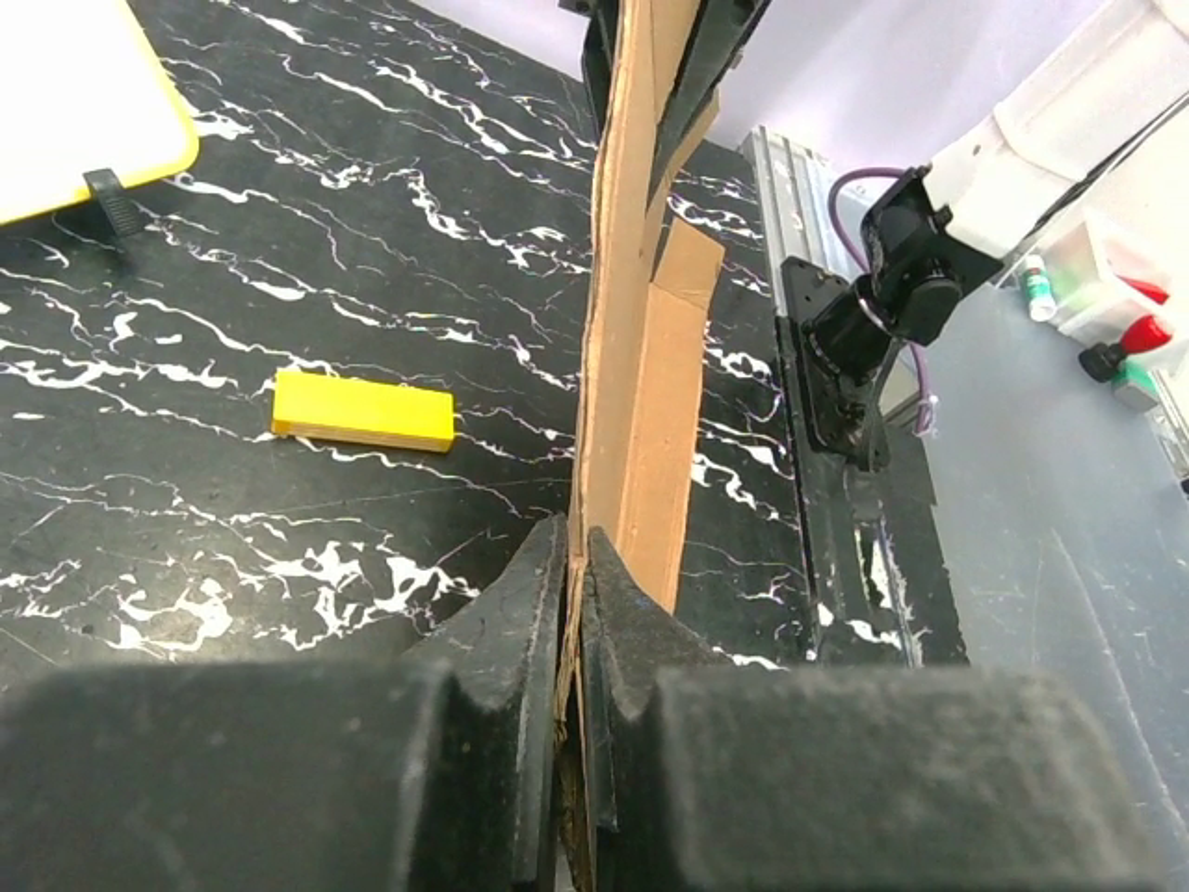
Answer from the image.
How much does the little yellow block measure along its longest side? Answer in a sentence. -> Measured along its longest side, the little yellow block is about 8.6 centimeters.
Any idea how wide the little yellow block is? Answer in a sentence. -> A gripper closing on the little yellow block needs an opening of about 3.1 centimeters.
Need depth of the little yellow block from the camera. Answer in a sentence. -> The distance from the camera to the little yellow block is 35.7 centimeters.
